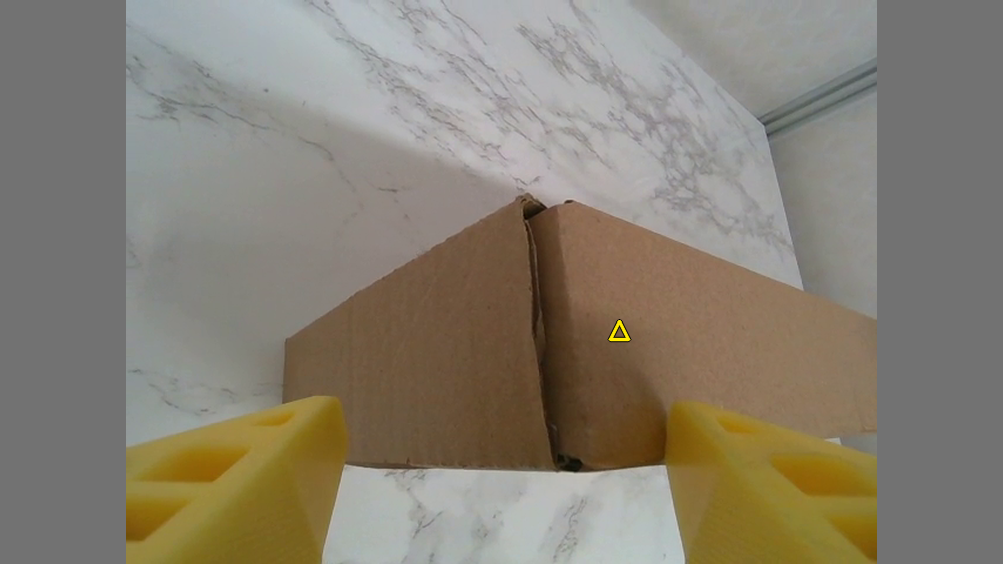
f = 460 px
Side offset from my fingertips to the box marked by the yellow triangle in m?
right: 0.023 meters

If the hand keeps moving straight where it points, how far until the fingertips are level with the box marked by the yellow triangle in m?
approximately 0.009 meters

